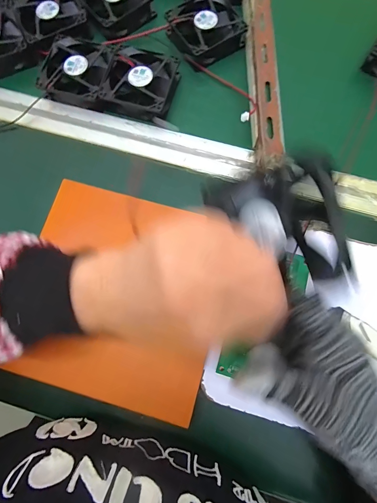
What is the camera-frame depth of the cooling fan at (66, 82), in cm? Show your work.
Edge pixels: (42, 65), (105, 79)
Actual span across the line of sight: about 8.2 cm
Span in the image = sqrt((105 - 42)^2 + (79 - 65)^2) = 65 px
Focal length: about 270 px
Depth = focal length * actual span / span in the image = 270 * 8.2 / 65 = 34.1 cm
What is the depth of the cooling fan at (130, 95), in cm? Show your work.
Edge pixels: (107, 75), (174, 93)
Actual span across the line of sight: about 8.7 cm
Span in the image = sqrt((174 - 107)^2 + (93 - 75)^2) = 69 px
Depth = focal length * actual span / span in the image = 270 * 8.7 / 69 = 34.0 cm
